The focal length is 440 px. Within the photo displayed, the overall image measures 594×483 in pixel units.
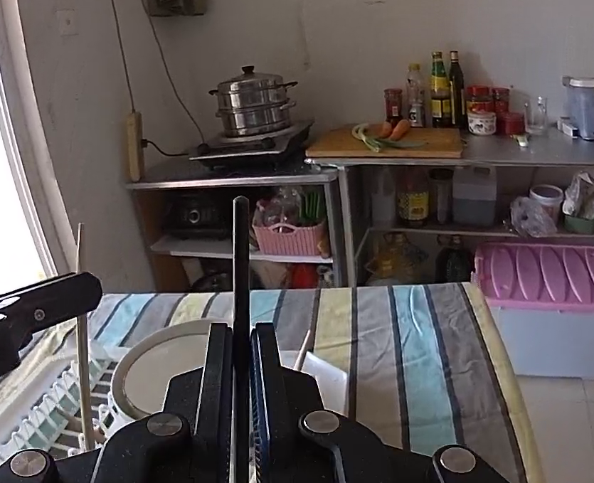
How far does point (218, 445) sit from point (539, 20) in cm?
158.0

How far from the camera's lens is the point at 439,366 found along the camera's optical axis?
1.446ft

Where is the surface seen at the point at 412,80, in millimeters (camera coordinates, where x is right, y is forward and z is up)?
(405, 1382, 538)

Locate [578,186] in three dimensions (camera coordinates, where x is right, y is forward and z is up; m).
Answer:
(0.907, 1.181, 0.162)

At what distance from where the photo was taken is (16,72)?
1.00 m

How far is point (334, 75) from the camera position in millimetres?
1489

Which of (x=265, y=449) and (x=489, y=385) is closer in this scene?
(x=265, y=449)

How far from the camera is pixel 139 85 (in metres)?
1.40

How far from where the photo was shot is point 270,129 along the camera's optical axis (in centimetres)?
133.3

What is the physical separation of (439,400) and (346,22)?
1355mm

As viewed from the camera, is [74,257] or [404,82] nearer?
[74,257]

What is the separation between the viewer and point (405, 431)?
37.1 cm

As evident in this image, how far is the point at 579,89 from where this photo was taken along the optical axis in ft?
3.50

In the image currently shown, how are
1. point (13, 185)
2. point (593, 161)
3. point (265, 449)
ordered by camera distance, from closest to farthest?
point (265, 449) < point (593, 161) < point (13, 185)

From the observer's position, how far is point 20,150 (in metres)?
1.08

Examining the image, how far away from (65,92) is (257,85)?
23.26 inches

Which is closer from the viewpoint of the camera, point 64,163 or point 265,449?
point 265,449

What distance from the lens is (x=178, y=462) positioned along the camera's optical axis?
0.229 ft

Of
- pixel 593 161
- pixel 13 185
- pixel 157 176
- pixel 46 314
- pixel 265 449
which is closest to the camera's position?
pixel 265 449

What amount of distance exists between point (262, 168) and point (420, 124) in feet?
1.87

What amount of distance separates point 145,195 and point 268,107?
1.744ft

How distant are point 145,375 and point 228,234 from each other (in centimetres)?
108.4

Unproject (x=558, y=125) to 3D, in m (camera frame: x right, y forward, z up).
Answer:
(0.898, 1.259, 0.375)
